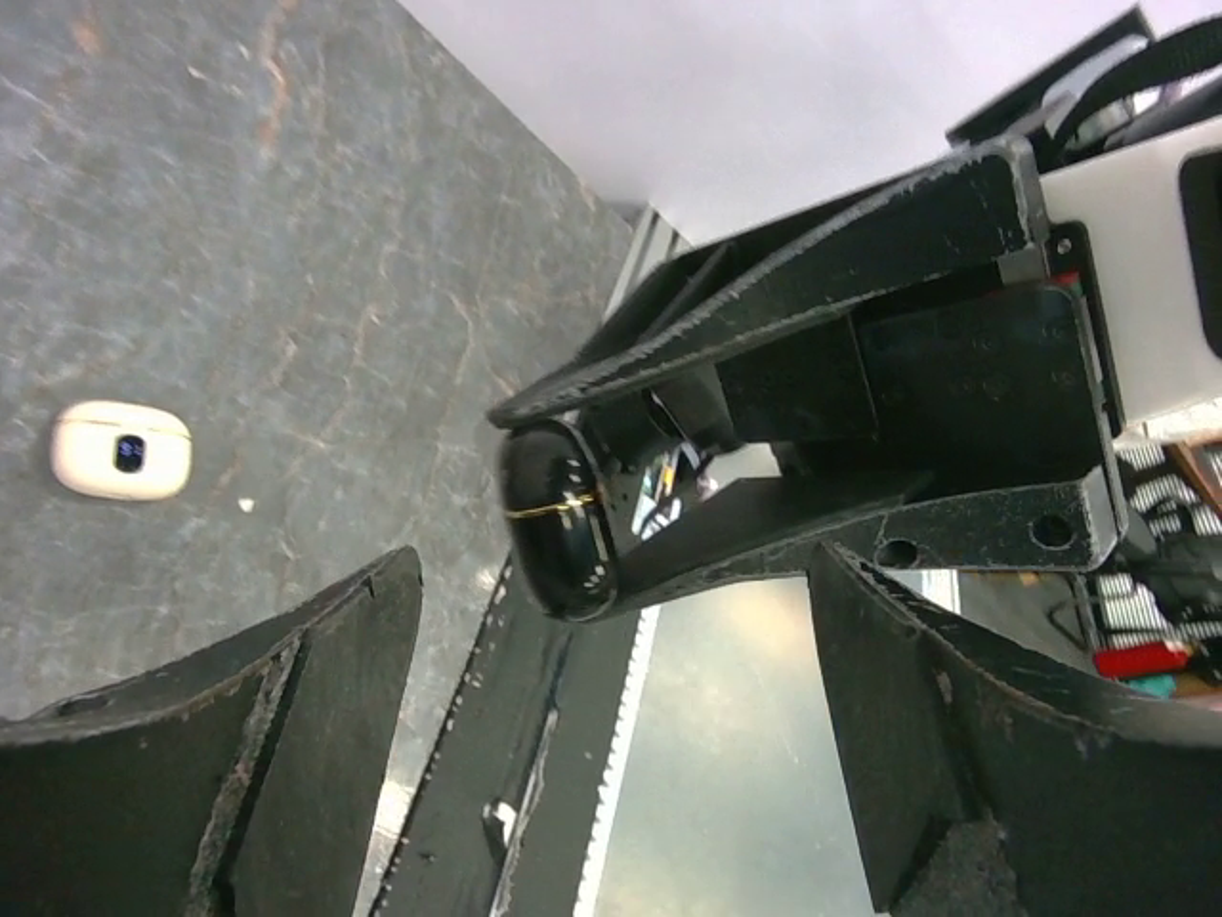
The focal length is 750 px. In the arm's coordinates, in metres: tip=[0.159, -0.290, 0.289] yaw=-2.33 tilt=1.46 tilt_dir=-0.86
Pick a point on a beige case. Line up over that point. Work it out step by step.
Beige case: pixel (90, 425)
Spot straight below the gripper: (583, 571)
Gap right in the image ~ -0.094 m
Gap up in the image ~ 0.125 m
Image right, in the arm's axes = (cos(yaw), sin(yaw)) = (cos(-2.33), sin(-2.33)) = (-0.688, -0.725)
Image up, in the arm's axes = (-sin(yaw), cos(yaw)) = (0.725, -0.688)
Move = gap right * image right + gap up * image up = -0.094 * (-0.688, -0.725) + 0.125 * (0.725, -0.688) = (0.155, -0.018) m
New position = tip + move = (0.159, -0.290) + (0.155, -0.018) = (0.314, -0.308) m
Length of the move = sqrt(0.155**2 + (-0.018)**2) = 0.156 m
Already lined up (within 0.02 m)? 0.156 >= 0.02, so no
